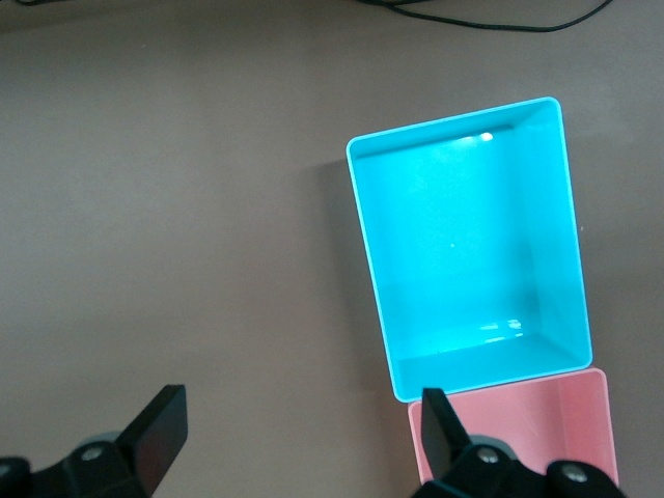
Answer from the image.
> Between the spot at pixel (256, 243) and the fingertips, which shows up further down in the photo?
The fingertips are further down in the photo.
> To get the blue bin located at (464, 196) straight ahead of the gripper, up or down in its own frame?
Shift up.
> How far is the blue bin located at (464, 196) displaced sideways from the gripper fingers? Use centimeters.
Maybe 19.1 centimeters right.
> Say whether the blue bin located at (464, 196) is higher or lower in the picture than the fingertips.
The blue bin located at (464, 196) is higher in the picture.
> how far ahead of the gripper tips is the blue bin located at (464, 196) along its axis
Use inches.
Something like 15.5 inches.
